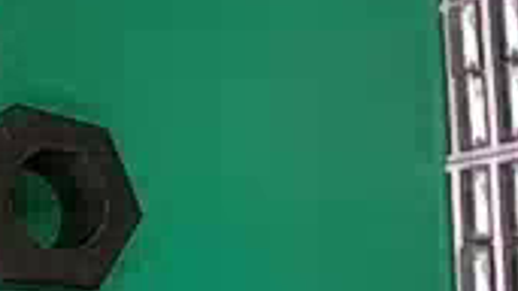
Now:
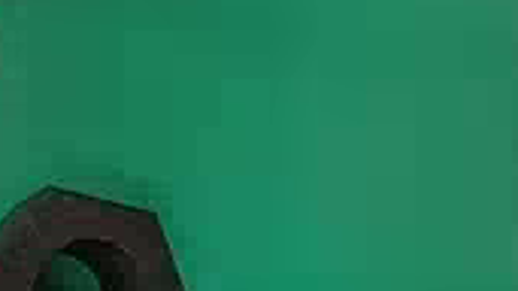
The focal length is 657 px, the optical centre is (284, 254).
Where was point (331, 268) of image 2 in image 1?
[256, 184]
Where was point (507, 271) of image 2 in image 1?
[409, 190]
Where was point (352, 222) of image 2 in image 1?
[273, 145]
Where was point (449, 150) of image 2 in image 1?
[357, 82]
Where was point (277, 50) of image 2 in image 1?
out of view
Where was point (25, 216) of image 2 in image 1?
out of view
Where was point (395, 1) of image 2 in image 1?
out of view
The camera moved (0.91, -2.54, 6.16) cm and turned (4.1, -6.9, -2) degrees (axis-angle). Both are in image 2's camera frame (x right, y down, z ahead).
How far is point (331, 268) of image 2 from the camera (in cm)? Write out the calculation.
Same point in image 1: (256, 184)
Lens distortion: small
Without the rotation = (256, 184) rotated by (-4.1, 6.9, 2) degrees = (337, 232)
Disparity in y = 232 - 268 = -36 px
Pixels from centre = 232 - 254 = -22 px
Depth = (focal length * move down - pixels from centre * move ahead) / disparity = (657 * (-2.54) - (-22) * 6.16) / (-36) = (-1668.78 - (-135.52)) / (-36) = -1533.26 / (-36) = 42.6 cm
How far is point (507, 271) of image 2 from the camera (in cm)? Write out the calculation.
Same point in image 1: (409, 190)
Lens distortion: small
Without the rotation = (409, 190) rotated by (-4.1, 6.9, 2) degrees = (494, 242)
Disparity in y = 242 - 271 = -29 px
Pixels from centre = 242 - 254 = -12 px
Depth = (focal length * move down - pixels from centre * move ahead) / disparity = (657 * (-2.54) - (-12) * 6.16) / (-29) = (-1668.78 - (-73.92)) / (-29) = -1594.86 / (-29) = 55.0 cm
